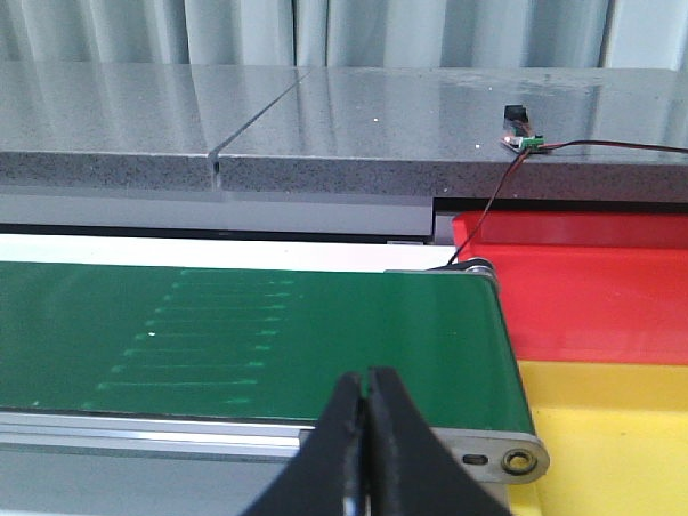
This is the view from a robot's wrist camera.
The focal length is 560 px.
Q: What is the distance that the fingertips are from the yellow tray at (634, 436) in cm? Digits only.
A: 29.2
